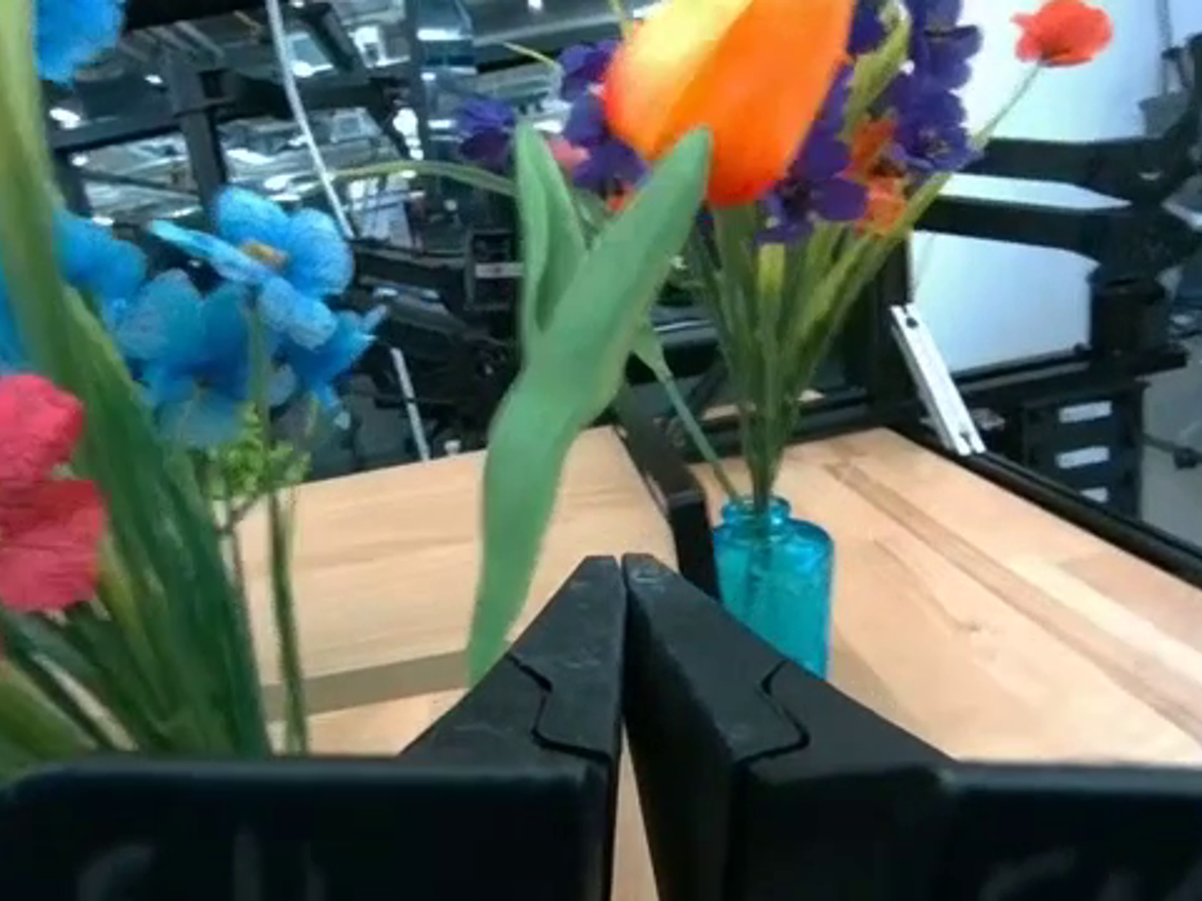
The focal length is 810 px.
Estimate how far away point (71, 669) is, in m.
0.113
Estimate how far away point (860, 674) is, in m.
0.422
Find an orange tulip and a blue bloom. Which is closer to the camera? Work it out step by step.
Orange tulip: at (727, 63), depth ~ 12.6 cm
Blue bloom: at (181, 336), depth ~ 16.5 cm
Depths: 12.6 < 16.5
Answer: orange tulip
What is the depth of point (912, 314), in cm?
75.0
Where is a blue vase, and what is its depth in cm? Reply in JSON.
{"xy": [772, 549], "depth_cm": 39.0}
